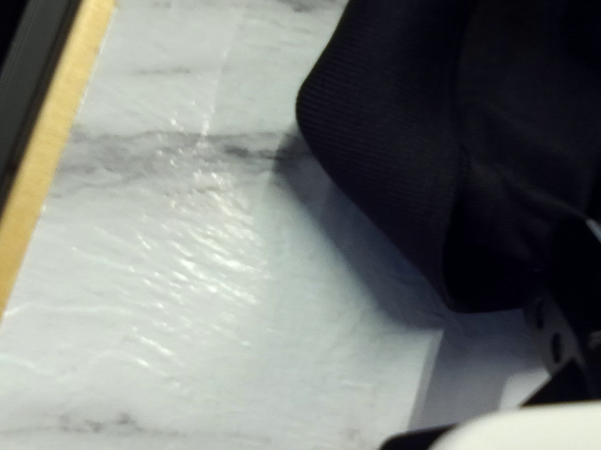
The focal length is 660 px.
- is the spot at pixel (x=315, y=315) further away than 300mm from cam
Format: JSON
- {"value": false}
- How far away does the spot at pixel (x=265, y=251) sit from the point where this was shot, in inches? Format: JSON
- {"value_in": 6.8}
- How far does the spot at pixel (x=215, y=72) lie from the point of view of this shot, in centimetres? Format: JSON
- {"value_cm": 16.6}
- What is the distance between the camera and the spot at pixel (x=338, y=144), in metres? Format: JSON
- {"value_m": 0.161}
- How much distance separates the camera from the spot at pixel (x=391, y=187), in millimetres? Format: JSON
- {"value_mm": 160}
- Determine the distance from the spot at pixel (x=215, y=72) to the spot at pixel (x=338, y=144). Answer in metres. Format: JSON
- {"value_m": 0.035}
